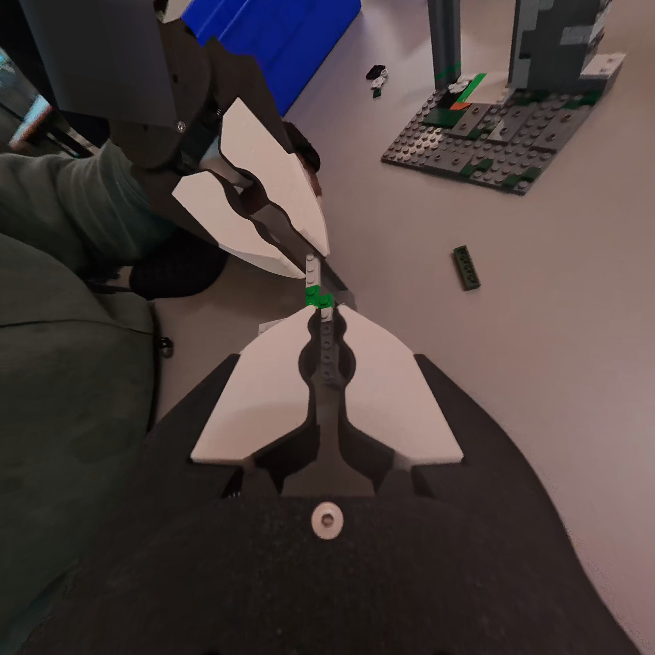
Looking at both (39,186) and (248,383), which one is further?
(39,186)

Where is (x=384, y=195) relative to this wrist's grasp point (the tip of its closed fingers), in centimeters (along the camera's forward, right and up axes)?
(9.8, 5.0, 10.7)

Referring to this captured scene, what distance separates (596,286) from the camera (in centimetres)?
15.0

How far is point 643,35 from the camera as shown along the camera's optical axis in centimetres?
18.8

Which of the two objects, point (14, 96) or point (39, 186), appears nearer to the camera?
point (39, 186)

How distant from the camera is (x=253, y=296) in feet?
0.897

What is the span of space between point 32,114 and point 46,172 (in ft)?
12.469

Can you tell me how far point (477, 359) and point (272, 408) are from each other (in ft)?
0.451

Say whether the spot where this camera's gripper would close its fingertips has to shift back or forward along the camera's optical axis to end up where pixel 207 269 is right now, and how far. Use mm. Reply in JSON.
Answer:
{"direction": "forward", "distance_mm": 158}

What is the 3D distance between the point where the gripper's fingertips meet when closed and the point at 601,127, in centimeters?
21.8

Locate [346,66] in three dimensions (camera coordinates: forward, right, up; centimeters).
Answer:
(34.4, 2.4, 32.6)

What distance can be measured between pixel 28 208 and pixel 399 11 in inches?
19.06

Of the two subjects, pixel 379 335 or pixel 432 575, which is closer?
pixel 432 575

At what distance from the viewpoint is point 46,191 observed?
0.301 m

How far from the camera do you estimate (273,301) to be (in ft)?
0.849

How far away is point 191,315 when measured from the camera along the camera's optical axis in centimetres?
30.8

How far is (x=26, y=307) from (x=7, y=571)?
0.610 ft

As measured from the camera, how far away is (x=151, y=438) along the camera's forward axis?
68 mm

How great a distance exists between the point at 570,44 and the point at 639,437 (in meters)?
0.232

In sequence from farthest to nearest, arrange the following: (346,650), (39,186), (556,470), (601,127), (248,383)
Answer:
(39,186) → (601,127) → (556,470) → (248,383) → (346,650)

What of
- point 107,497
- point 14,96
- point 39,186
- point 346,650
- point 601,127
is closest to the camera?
point 346,650

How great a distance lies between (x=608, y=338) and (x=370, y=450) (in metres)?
0.153

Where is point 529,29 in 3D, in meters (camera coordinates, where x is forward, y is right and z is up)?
(0.179, 0.132, 0.194)

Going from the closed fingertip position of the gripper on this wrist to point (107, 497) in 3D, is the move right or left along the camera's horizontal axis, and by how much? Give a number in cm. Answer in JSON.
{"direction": "left", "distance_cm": 17.1}

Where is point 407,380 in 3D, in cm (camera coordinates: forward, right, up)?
(8.5, 2.5, -1.6)

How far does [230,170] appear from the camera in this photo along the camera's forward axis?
18.1 cm

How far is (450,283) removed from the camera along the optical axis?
188mm
